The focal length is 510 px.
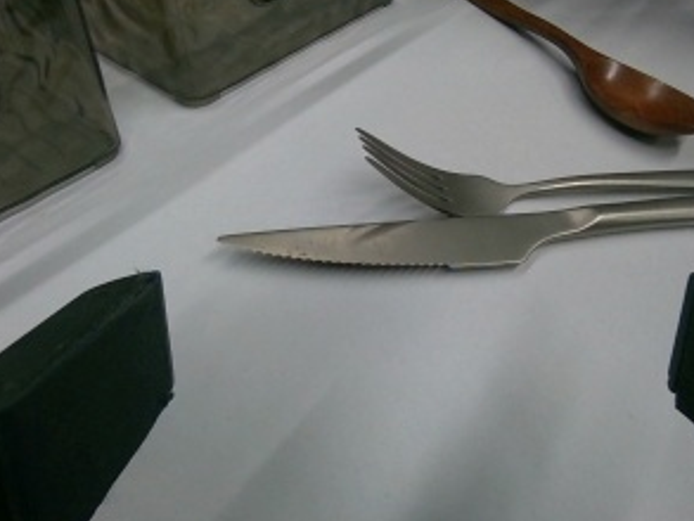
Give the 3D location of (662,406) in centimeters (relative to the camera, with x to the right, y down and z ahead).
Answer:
(8.5, 3.9, 13.4)

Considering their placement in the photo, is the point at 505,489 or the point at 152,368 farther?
the point at 505,489

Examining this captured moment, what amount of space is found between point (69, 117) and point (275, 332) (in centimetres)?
9.8

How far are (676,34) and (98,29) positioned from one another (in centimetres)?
30.4

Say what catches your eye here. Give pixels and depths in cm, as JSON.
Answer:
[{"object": "knife", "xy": [465, 240], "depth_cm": 16.5}]

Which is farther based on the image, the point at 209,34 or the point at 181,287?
the point at 209,34

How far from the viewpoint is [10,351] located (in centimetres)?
6.7

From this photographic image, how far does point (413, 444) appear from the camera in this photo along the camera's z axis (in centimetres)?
12.5

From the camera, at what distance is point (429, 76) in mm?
235

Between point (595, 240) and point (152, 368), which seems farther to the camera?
point (595, 240)

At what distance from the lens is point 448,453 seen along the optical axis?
12.4 cm

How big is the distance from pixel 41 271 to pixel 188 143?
69mm

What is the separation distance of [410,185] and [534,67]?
127 millimetres

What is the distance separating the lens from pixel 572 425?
130mm

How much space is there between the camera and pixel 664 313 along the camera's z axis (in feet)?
0.507

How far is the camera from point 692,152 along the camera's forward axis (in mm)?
211

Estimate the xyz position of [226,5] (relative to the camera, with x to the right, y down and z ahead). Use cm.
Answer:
(-4.5, -9.5, 19.2)

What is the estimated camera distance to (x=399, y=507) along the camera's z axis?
115 mm
